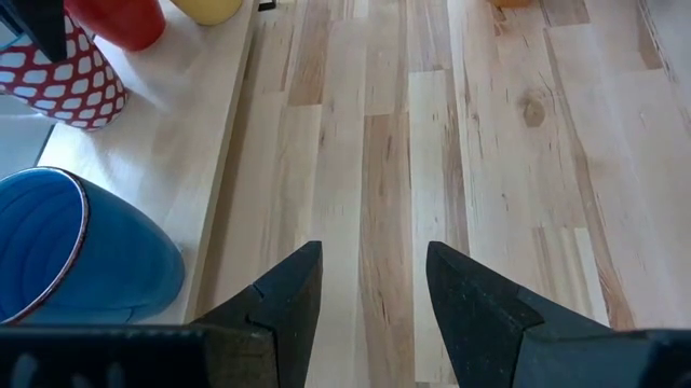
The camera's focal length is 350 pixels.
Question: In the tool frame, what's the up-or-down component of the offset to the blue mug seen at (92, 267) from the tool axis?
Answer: Down by 1.5 inches.

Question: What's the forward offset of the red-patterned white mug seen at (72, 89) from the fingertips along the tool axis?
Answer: Approx. 8.3 inches.

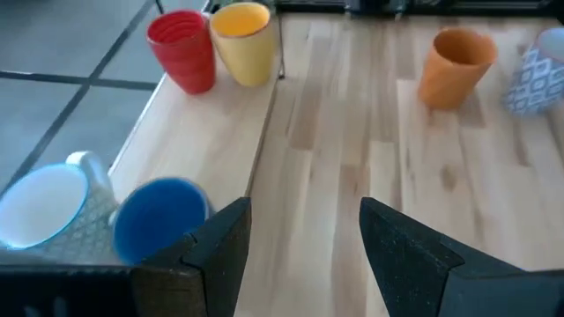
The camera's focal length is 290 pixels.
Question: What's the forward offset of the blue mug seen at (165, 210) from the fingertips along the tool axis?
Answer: Approx. 6.1 inches.

